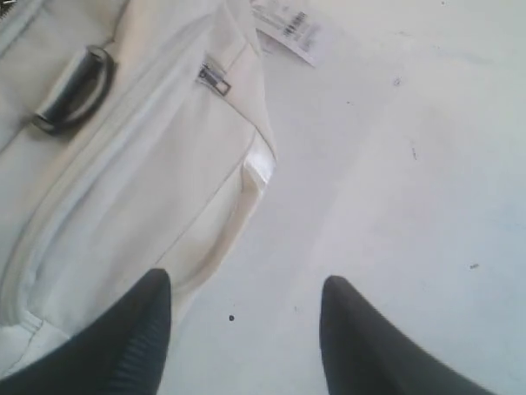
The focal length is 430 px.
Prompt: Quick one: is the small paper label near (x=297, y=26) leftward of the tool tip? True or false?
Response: false

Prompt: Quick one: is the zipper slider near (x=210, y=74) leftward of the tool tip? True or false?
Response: true

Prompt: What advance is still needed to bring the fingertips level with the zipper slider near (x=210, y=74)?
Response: Roughly 24.7 centimetres.

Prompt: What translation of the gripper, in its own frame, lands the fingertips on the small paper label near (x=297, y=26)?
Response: Right 5.3 centimetres / up 7.5 centimetres / forward 34.4 centimetres.

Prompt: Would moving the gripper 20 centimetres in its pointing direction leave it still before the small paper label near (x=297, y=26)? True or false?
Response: true

